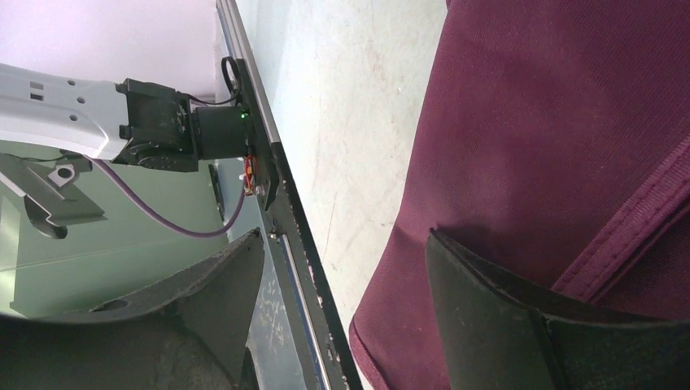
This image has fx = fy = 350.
Left or right of the gripper: the cloth at (x=549, y=171)? Format: JSON
=> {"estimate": "right"}
please estimate depth for the cloth at (x=549, y=171)
[cm] Format: JSON
=> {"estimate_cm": 9.8}
